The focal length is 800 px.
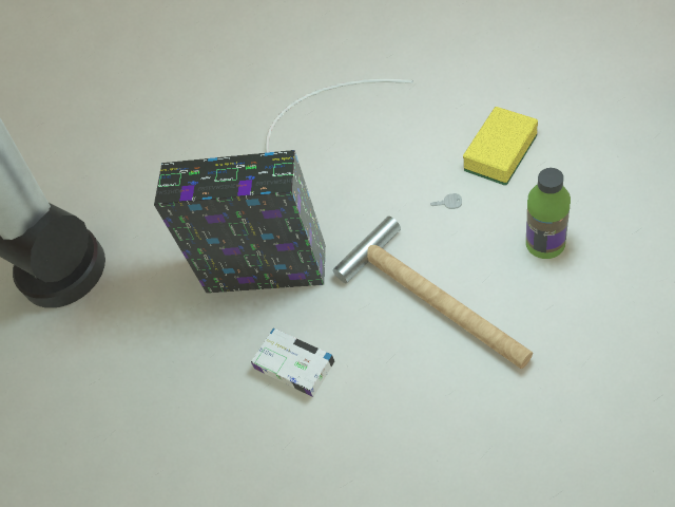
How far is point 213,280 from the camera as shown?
1.084 meters

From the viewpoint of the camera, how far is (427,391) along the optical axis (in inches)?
38.46

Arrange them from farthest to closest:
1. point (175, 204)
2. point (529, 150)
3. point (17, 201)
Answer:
point (529, 150) > point (17, 201) > point (175, 204)

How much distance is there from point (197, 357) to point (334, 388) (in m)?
0.194

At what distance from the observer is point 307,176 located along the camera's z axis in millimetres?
1200

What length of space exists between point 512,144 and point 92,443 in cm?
69.4

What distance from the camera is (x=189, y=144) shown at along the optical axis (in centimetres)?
128.0

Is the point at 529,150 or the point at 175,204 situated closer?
the point at 175,204

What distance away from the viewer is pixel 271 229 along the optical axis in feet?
3.220

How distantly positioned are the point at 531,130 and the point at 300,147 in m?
0.350

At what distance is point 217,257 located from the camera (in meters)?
1.036

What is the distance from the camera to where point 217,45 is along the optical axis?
1402 millimetres

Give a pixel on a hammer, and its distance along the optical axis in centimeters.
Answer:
(426,290), 102.7 centimeters

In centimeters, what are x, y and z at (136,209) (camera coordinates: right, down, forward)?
(-30.9, -6.7, 122.2)

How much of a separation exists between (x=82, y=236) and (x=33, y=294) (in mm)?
111

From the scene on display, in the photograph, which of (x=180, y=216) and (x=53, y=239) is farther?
(x=53, y=239)

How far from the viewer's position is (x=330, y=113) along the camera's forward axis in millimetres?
1265

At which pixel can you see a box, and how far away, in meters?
[243,221], 0.968 meters

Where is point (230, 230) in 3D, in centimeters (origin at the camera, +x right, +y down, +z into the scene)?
(-13.3, -2.8, 98.5)
